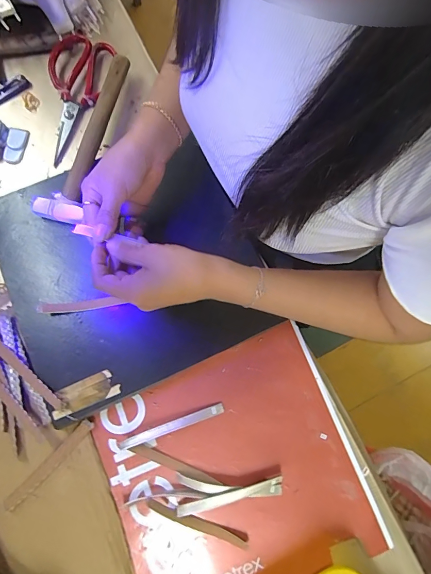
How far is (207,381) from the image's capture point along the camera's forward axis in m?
0.422

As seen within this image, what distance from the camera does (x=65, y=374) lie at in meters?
0.397

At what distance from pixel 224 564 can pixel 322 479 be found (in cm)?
15.2

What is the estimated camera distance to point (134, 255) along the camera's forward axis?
32.1 centimetres

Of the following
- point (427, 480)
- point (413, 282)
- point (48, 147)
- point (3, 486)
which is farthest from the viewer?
point (427, 480)

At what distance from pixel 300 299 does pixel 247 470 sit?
22.6 cm

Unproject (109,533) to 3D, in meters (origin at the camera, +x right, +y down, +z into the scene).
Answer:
(-0.124, 0.286, 0.387)

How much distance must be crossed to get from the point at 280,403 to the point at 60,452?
0.275 m

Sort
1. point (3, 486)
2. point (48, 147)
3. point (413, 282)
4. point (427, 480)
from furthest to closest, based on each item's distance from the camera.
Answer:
1. point (427, 480)
2. point (48, 147)
3. point (3, 486)
4. point (413, 282)

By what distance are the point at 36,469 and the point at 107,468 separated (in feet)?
0.270

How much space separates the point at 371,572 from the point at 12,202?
63.4cm

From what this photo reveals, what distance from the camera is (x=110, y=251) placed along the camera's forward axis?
33.6 centimetres

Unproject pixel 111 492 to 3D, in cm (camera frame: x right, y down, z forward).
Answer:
(-12.5, 24.6, 39.8)

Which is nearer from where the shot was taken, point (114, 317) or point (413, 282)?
point (413, 282)

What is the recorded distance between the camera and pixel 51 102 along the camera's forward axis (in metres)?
0.485

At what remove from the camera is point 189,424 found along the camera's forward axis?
407 millimetres

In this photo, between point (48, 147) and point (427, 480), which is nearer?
point (48, 147)

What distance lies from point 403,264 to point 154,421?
0.330 m

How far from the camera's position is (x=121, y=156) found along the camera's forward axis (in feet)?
1.094

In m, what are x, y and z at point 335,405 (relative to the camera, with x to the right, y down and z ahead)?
(0.153, 0.151, 0.425)

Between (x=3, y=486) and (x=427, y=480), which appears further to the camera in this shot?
(x=427, y=480)

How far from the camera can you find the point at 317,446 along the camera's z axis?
412 mm

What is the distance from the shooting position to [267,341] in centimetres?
43.4
